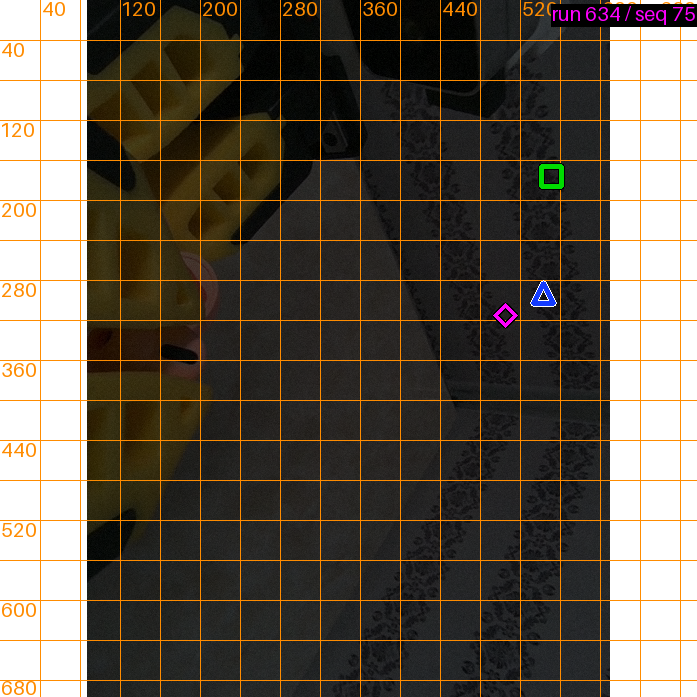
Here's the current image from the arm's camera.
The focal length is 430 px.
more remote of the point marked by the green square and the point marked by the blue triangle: the point marked by the blue triangle
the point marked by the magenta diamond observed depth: 70 cm
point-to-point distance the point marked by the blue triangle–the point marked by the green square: 17 cm
